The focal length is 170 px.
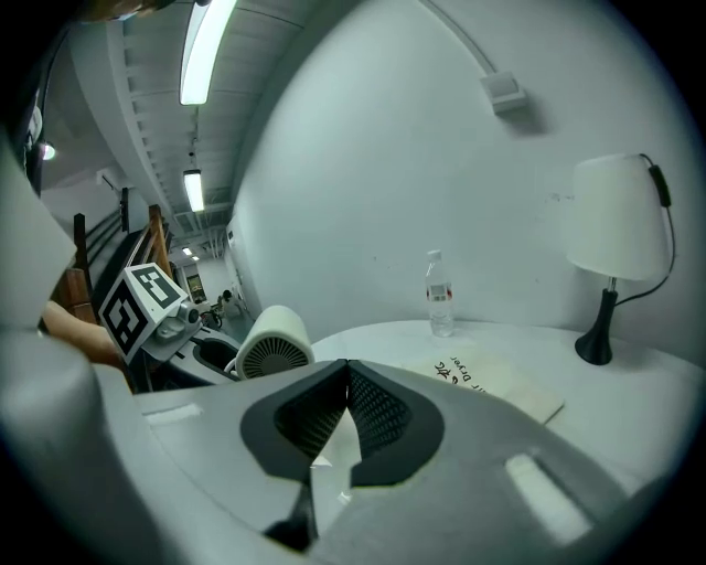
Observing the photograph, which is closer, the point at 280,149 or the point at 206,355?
the point at 206,355

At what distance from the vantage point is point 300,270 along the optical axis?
1.099 m

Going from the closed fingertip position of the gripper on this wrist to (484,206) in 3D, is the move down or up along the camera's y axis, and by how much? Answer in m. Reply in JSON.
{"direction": "up", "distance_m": 0.235}

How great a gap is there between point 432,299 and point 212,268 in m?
4.862

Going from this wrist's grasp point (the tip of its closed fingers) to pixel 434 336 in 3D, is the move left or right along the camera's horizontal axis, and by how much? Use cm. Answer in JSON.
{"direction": "right", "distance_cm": 23.6}

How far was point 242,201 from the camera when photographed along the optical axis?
1.819 metres

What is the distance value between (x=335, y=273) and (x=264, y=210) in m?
1.013

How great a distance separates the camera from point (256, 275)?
6.759 feet

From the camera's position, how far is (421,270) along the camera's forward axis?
51.1cm

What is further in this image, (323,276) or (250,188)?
(250,188)

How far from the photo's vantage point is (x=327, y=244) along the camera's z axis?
815 millimetres

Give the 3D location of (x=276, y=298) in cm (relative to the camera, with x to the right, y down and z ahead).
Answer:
(-80.1, 19.5, 168.3)

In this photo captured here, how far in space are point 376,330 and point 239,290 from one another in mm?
3857

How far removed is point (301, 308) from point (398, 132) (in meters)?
1.219

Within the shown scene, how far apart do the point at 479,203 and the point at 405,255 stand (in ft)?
0.880

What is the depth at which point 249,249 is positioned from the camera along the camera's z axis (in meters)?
1.986

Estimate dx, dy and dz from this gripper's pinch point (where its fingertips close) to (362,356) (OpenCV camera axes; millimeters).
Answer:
(36, 151, 312)

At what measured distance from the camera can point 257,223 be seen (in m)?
1.517

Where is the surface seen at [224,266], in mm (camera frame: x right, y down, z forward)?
(-3234, -351, 3647)

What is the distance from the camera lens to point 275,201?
1.101 metres

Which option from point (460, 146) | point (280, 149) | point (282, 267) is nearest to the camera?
point (460, 146)

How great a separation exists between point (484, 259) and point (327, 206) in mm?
656

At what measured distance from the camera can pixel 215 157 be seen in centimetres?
146.8

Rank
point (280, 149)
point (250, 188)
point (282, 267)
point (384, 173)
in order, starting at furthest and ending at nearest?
point (250, 188) → point (282, 267) → point (280, 149) → point (384, 173)

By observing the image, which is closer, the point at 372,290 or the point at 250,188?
the point at 372,290

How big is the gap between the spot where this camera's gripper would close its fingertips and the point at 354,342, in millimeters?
411

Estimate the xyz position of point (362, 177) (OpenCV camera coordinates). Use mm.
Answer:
(40, -378, 553)
